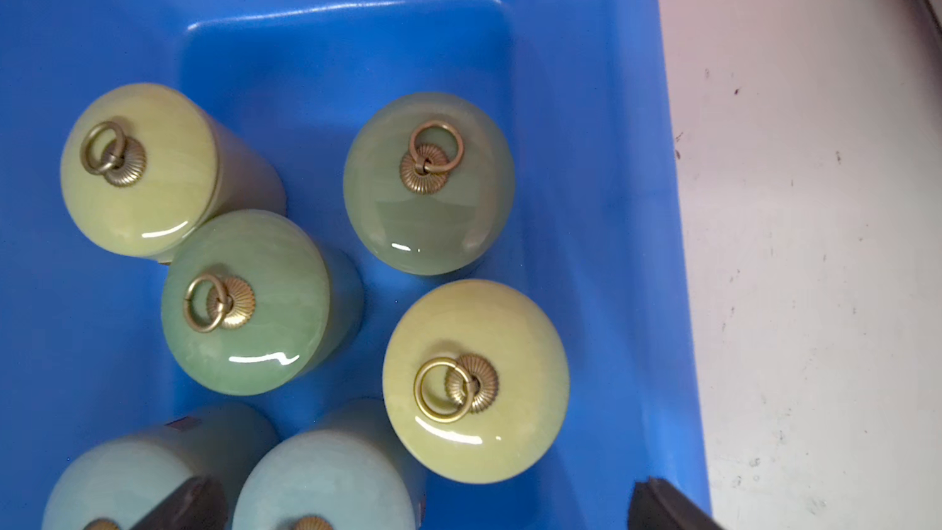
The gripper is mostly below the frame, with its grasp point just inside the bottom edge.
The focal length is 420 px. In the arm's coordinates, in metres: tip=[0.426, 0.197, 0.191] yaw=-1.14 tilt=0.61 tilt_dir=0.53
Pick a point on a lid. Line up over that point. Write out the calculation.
Lid: pixel (477, 333)
Where the gripper would land: (450, 428)
Offset right in the picture ≈ 0.011 m
Offset up in the picture ≈ 0.034 m
Picture right, in the arm's axes = (cos(yaw), sin(yaw)) = (cos(-1.14), sin(-1.14)) = (0.418, -0.909)
Picture up, in the arm's axes = (-sin(yaw), cos(yaw)) = (0.909, 0.418)
Move = offset right × picture right + offset up × picture up = 0.011 × (0.418, -0.909) + 0.034 × (0.909, 0.418) = (0.036, 0.004) m
Goal = tip + move = (0.426, 0.197) + (0.036, 0.004) = (0.462, 0.201) m
Distance to move = √(0.036² + 0.004²) = 0.036 m
Already lined up (within 0.02 m)? 0.036 ≥ 0.02, so no
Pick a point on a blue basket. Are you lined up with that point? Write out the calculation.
Blue basket: pixel (306, 2)
Where the gripper would land: (450, 428)
Offset right in the picture ≈ -0.108 m
Offset up in the picture ≈ 0.250 m
Picture right, in the arm's axes = (cos(yaw), sin(yaw)) = (cos(-1.14), sin(-1.14)) = (0.418, -0.909)
Picture up, in the arm's axes = (-sin(yaw), cos(yaw)) = (0.909, 0.418)
Move = offset right × picture right + offset up × picture up = -0.108 × (0.418, -0.909) + 0.250 × (0.909, 0.418) = (0.182, 0.203) m
Goal = tip + move = (0.426, 0.197) + (0.182, 0.203) = (0.608, 0.400) m
Distance to move = √(0.182² + 0.203²) = 0.273 m
Lined up (within 0.02 m)? 0.273 ≥ 0.02, so no
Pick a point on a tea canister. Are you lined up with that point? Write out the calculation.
Tea canister: pixel (155, 167)
Where the gripper would land: (450, 428)
Offset right in the picture ≈ -0.141 m
Offset up in the picture ≈ 0.105 m
Picture right, in the arm's axes = (cos(yaw), sin(yaw)) = (cos(-1.14), sin(-1.14)) = (0.418, -0.909)
Picture up, in the arm's axes = (-sin(yaw), cos(yaw)) = (0.909, 0.418)
Move = offset right × picture right + offset up × picture up = -0.141 × (0.418, -0.909) + 0.105 × (0.909, 0.418) = (0.037, 0.172) m
Goal = tip + move = (0.426, 0.197) + (0.037, 0.172) = (0.463, 0.369) m
Distance to move = √(0.037² + 0.172²) = 0.176 m
Lined up (within 0.02 m)? 0.176 ≥ 0.02, so no
